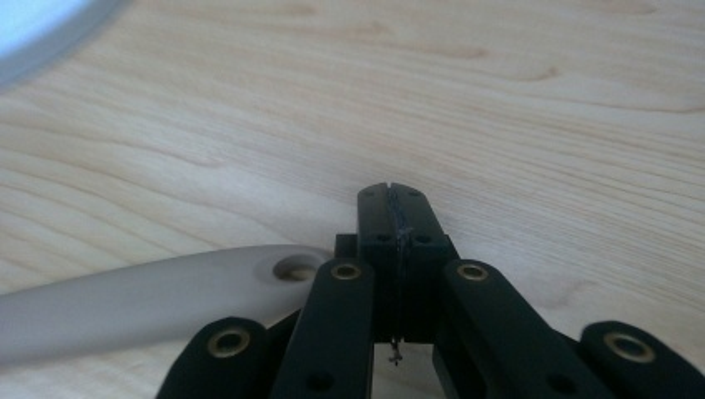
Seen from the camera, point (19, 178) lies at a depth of 129 mm.
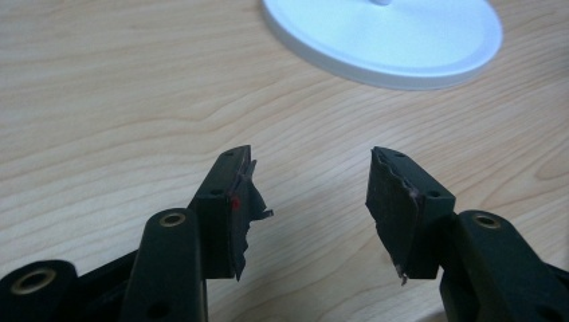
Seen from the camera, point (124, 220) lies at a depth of 138 mm.
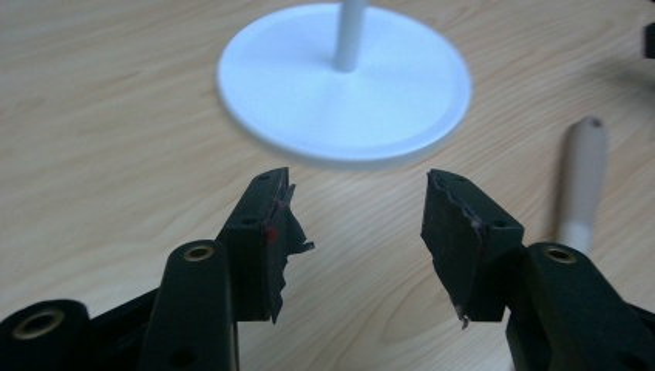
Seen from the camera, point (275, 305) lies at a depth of 83 mm.
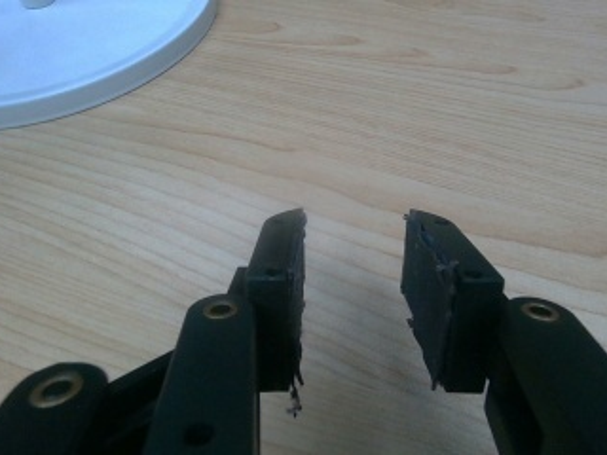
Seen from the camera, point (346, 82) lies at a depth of 209 mm.
